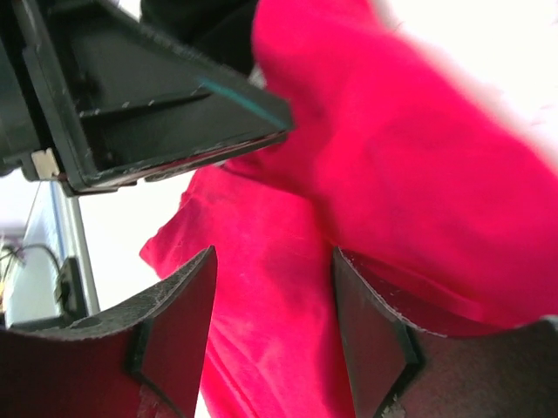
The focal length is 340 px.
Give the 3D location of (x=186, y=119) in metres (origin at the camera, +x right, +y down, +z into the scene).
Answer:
(-0.036, -0.036, 0.134)

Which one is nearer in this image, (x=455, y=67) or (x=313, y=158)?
(x=455, y=67)

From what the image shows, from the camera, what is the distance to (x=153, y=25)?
0.20 meters

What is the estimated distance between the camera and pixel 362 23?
0.14m

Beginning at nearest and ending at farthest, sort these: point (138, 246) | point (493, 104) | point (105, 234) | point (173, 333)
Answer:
point (173, 333) < point (493, 104) < point (138, 246) < point (105, 234)

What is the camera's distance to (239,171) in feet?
0.62

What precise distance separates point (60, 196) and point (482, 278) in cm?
54.4

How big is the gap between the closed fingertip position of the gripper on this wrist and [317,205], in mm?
31

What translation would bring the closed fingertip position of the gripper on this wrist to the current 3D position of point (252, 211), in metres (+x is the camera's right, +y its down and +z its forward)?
(-0.011, -0.020, 0.024)

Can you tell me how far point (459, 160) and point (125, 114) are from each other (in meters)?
0.12

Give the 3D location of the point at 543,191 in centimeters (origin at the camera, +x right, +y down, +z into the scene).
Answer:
(8.0, -0.6, 10.1)

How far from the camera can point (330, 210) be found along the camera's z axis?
0.15m

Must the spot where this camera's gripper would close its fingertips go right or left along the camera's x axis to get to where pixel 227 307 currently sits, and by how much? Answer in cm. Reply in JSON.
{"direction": "left", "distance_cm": 2.3}

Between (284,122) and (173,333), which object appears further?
(284,122)

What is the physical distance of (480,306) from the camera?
0.366 ft

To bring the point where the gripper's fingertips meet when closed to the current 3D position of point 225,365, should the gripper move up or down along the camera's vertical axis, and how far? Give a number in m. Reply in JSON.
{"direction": "down", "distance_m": 0.059}

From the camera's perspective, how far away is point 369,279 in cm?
10.6

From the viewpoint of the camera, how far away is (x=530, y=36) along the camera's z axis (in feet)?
0.36

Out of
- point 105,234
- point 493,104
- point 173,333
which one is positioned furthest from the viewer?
point 105,234

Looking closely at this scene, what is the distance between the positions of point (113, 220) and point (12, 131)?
25.8 cm

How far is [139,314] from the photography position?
80mm

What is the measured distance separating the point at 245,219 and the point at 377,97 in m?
0.09

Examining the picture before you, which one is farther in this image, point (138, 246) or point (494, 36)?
point (138, 246)

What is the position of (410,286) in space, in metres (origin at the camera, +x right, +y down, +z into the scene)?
(0.049, 0.029, 0.126)

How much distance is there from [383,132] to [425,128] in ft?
0.05

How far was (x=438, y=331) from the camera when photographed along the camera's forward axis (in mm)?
63

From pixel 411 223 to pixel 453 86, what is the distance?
0.05 m
